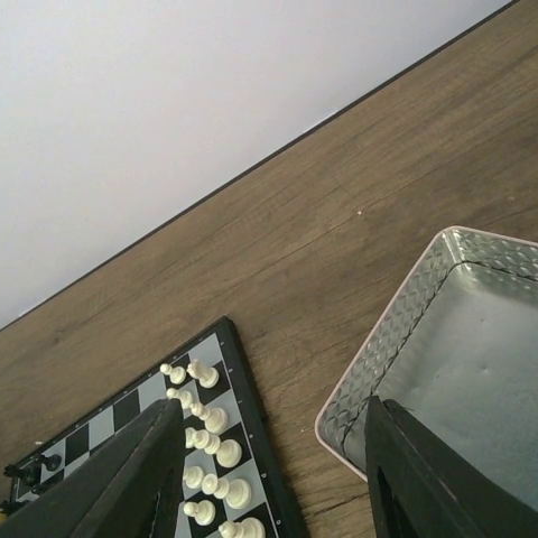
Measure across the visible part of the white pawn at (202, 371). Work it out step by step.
Actual size ≈ 2.8 cm
Opposite edges: (191, 362), (215, 383)
Apparent size = √((215 − 191)² + (383 − 362)²) = 32 px
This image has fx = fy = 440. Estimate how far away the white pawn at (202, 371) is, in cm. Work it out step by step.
Depth = focal length × actual size ÷ apparent size = 440 × 2.8 ÷ 32 = 38.5 cm
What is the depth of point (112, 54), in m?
0.473
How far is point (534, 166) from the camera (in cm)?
35.0
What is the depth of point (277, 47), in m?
0.502
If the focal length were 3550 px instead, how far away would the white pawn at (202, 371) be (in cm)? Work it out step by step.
Depth = focal length × actual size ÷ apparent size = 3550 × 2.8 ÷ 32 = 310.6 cm
